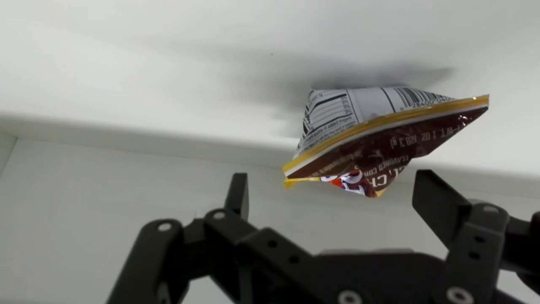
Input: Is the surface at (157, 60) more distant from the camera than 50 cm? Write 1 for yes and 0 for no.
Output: 0
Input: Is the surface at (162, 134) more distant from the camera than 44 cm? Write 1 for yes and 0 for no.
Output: 0
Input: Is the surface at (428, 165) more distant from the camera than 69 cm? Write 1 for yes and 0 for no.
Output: 0
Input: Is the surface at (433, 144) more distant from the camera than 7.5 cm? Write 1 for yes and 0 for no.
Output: 1
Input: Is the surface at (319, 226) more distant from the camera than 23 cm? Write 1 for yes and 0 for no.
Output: 1
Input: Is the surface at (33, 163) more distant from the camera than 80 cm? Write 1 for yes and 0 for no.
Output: 0
